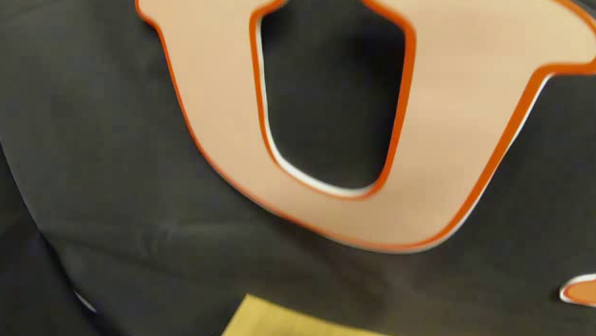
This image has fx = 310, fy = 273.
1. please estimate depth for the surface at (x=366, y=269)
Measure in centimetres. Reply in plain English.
Close to 35.2 centimetres.
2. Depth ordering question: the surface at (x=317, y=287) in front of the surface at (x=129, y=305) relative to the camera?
Yes.
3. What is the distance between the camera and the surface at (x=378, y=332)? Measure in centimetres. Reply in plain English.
Somewhere near 54.7 centimetres.
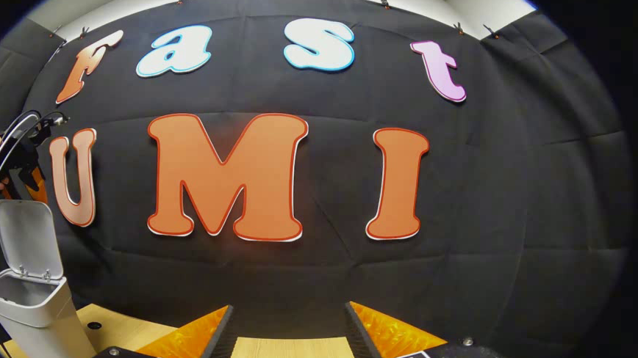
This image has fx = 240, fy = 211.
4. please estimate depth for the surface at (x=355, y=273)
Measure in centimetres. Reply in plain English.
Close to 51.8 centimetres.
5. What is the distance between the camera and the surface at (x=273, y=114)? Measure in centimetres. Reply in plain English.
Somewhere near 47.6 centimetres.
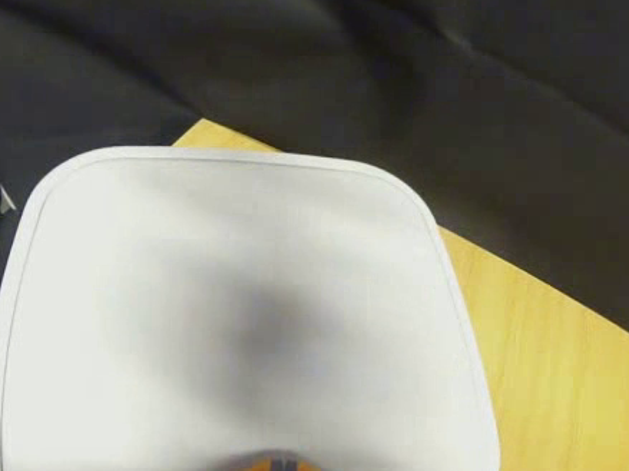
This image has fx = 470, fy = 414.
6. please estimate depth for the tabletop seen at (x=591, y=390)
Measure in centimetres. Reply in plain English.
Close to 57.0 centimetres.
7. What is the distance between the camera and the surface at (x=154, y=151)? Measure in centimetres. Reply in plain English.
Somewhere near 22.8 centimetres.
